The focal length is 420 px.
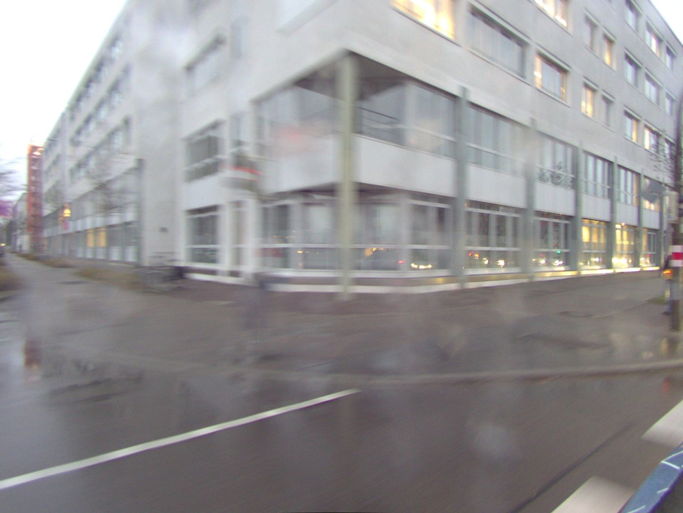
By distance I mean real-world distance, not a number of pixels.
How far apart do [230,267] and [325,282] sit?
554 centimetres

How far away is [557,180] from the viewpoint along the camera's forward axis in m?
24.6

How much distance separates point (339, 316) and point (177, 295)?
572cm

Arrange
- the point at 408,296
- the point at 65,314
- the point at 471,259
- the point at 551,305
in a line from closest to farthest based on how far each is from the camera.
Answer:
the point at 65,314
the point at 551,305
the point at 408,296
the point at 471,259

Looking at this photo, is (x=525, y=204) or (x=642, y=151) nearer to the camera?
(x=525, y=204)

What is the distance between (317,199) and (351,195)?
1196 millimetres

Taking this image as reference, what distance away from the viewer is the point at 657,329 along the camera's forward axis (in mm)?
8830

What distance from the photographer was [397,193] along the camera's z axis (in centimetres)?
1420

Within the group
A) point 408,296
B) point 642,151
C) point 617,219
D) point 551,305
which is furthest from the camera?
point 642,151

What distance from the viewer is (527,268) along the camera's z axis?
19.3 metres

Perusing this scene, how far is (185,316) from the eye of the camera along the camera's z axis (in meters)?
9.43

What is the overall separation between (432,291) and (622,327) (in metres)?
5.79

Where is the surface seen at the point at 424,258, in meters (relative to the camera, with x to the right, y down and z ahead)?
(2.75, 0.06, 14.15)

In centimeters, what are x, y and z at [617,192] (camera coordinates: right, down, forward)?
(1659, -372, 2577)

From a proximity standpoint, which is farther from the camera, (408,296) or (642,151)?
(642,151)

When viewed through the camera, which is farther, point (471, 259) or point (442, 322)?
point (471, 259)

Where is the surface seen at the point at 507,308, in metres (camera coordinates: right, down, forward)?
(4.24, 1.27, 10.95)

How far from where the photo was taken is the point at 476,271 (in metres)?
16.6

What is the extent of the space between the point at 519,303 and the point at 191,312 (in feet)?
28.4

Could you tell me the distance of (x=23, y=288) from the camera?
15181 millimetres

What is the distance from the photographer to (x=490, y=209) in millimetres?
17158

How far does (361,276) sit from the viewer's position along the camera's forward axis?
45.8 ft

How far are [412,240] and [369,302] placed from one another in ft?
11.4
